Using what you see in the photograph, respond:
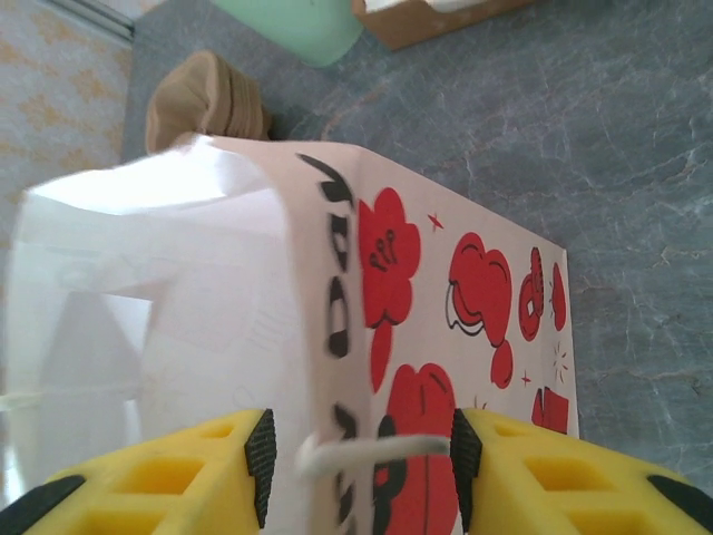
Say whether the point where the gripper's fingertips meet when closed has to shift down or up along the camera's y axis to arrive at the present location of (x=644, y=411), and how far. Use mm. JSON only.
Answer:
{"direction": "down", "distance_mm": 51}

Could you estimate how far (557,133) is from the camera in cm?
29.6

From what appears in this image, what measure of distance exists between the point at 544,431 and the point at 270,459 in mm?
54

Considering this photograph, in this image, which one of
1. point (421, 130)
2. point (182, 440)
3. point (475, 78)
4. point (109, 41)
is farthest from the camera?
point (109, 41)

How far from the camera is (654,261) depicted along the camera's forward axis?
255mm

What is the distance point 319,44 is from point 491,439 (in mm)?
414

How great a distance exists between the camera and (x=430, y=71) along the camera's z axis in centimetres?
36.3

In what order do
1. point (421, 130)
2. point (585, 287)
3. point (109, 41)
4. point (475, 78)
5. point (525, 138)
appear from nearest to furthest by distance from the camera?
point (585, 287) → point (525, 138) → point (475, 78) → point (421, 130) → point (109, 41)

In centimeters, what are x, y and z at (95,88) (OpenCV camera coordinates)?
(-46.1, -30.4, 74.8)

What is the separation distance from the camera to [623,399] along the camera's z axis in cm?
25.7

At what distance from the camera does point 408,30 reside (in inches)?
13.96

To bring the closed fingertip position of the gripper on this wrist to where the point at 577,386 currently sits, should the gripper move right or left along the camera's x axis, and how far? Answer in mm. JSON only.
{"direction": "right", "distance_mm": 136}

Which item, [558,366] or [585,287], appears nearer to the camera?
[558,366]

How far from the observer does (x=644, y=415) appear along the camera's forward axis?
0.250 m

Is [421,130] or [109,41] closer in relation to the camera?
[421,130]

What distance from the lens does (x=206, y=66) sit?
0.408 m

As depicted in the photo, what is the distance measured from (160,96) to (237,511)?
46.5cm

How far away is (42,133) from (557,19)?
75.2 cm

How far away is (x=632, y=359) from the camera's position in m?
0.257

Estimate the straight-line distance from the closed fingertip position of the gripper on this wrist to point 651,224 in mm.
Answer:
246

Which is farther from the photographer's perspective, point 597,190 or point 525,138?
point 525,138

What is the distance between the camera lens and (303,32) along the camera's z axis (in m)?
0.392

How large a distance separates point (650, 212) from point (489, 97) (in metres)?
0.140

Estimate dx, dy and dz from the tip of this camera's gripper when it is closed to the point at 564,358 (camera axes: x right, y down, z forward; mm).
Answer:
(123, 22, 169)

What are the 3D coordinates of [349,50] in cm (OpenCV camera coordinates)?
(-1.1, -20.7, 42.1)

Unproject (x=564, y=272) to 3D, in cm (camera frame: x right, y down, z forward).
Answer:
(12.9, 0.5, 27.5)

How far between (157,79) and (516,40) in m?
0.549
